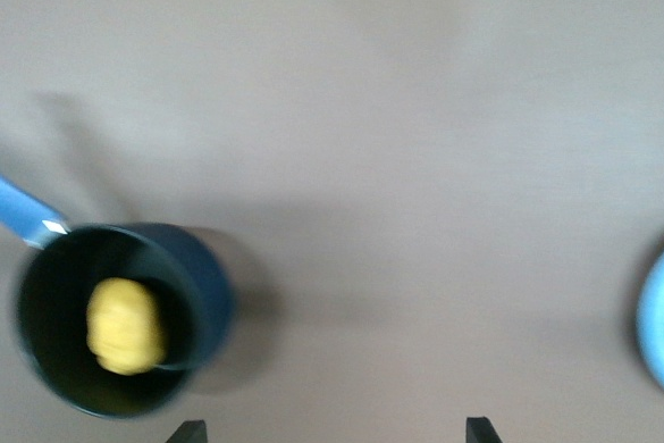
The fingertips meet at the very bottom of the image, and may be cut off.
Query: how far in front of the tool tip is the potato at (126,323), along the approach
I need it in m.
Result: ~0.239 m
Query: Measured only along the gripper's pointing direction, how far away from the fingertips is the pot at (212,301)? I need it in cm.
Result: ~22.6 cm
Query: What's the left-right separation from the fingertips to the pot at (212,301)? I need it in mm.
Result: Left: 122 mm
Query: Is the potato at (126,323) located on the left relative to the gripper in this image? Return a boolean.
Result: True
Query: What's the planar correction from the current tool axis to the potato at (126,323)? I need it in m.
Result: Left: 0.207 m, down: 0.021 m
